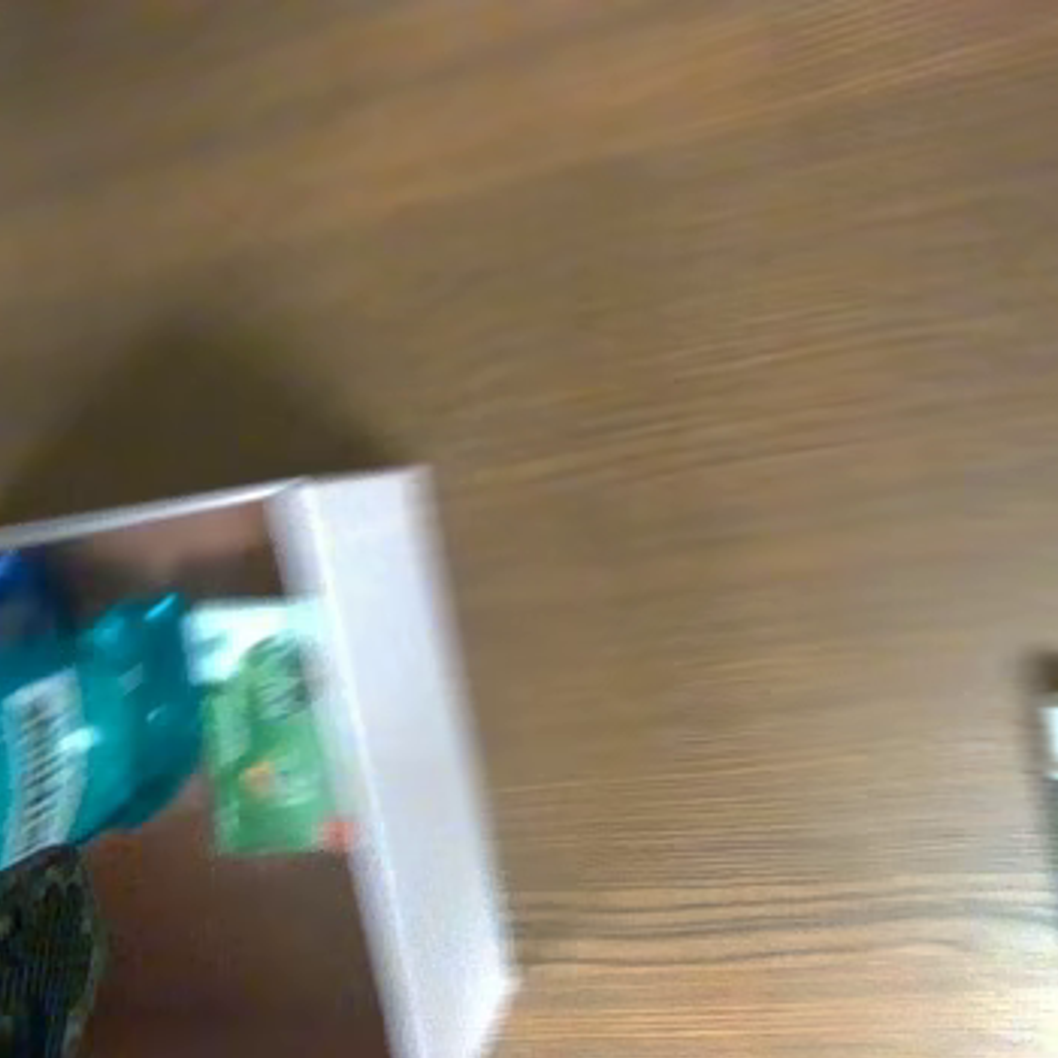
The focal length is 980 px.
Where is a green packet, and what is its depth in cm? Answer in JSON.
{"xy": [279, 817], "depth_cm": 33.4}
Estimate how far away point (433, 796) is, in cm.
31.0
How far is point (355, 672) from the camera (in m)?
0.267
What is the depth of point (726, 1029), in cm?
34.2
